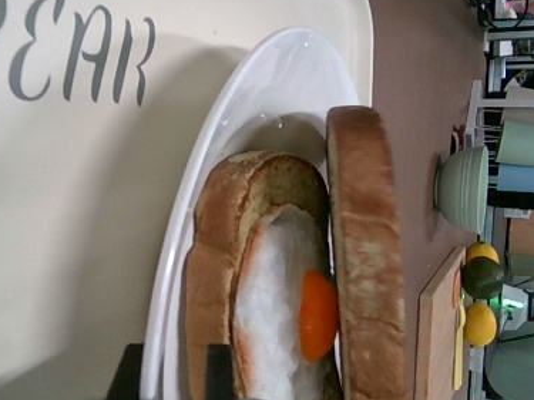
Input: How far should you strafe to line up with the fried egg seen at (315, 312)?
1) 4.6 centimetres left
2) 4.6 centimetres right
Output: 2
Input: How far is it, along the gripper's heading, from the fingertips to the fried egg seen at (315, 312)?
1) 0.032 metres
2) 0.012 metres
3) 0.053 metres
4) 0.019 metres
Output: 1
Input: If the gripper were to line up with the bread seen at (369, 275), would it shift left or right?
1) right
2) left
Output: 1
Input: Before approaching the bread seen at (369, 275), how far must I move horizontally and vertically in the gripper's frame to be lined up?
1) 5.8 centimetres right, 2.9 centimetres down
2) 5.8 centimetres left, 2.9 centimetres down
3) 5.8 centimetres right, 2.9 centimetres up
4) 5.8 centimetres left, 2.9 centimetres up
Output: 3
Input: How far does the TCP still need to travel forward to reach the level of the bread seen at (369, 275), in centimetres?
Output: 0.5 centimetres
